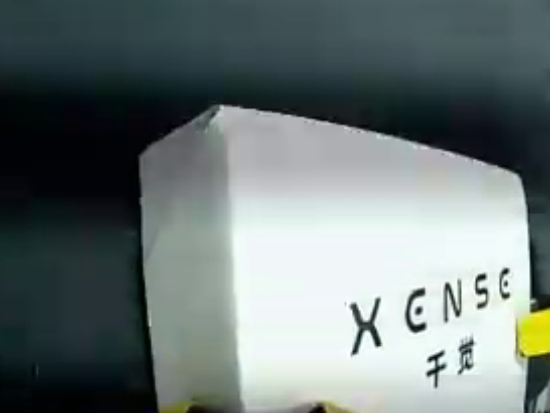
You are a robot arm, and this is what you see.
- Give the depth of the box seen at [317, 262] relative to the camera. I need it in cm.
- 10.4 cm
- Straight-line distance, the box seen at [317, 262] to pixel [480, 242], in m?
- 0.093 m
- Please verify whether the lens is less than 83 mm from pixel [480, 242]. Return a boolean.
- False
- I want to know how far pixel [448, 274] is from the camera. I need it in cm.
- 14.2 cm
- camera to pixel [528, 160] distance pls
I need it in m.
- 0.327 m
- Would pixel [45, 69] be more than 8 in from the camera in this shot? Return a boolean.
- False
